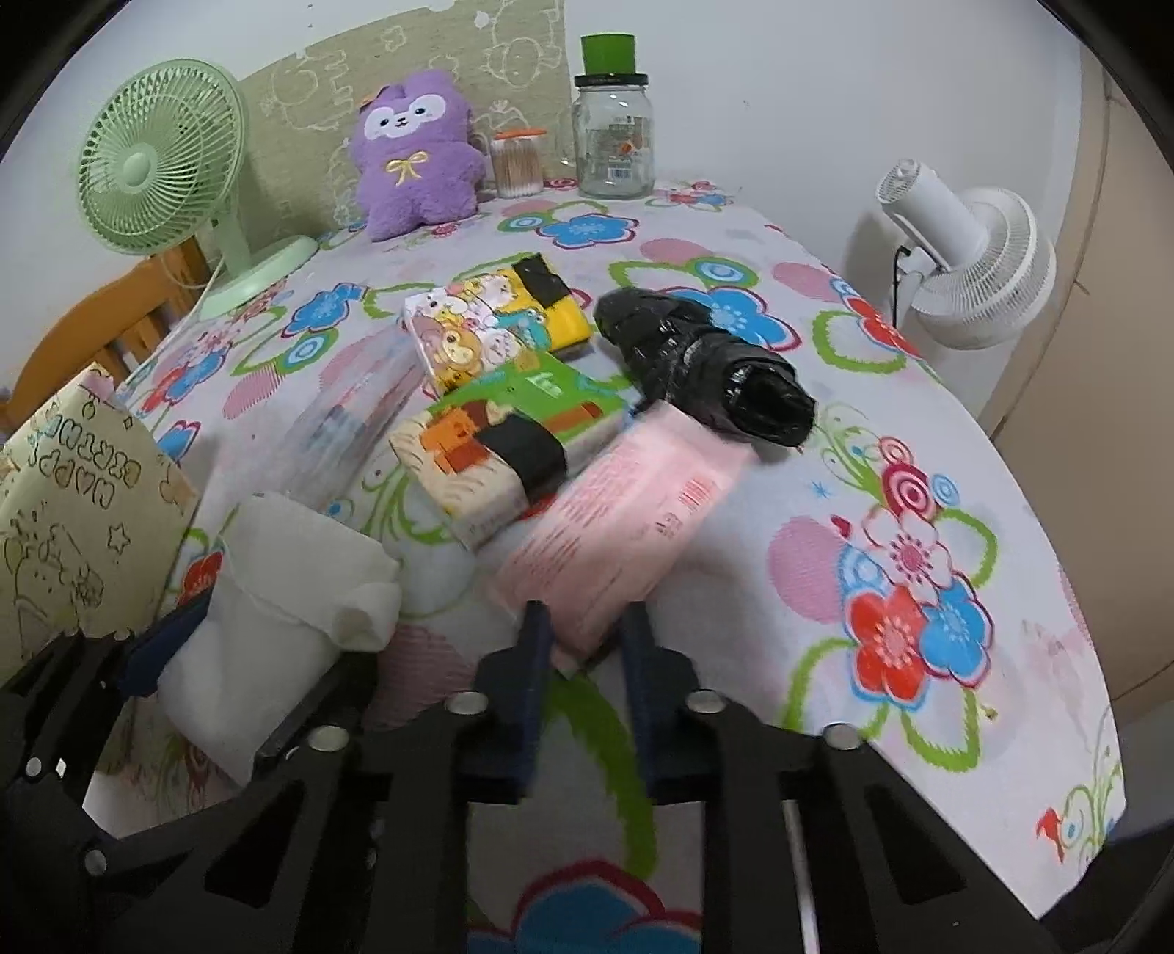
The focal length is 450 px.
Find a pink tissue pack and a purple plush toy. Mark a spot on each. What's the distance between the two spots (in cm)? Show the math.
Pink tissue pack: pixel (624, 514), depth ≈ 13.5 cm
Purple plush toy: pixel (415, 151), depth ≈ 32.3 cm
Gap in the image plane ≈ 39.3 cm
Depth gap = 32.3 - 13.5 = 18.8 cm
Distance = √(gap in the image plane² + depth gap²) = √(39.3² + 18.8²) = 43.6 cm
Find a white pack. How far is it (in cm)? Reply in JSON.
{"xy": [287, 610], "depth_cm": 10.0}
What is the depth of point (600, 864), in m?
0.087
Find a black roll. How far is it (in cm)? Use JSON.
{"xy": [705, 368], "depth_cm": 15.2}
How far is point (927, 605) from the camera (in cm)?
11.9
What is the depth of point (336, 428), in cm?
17.2
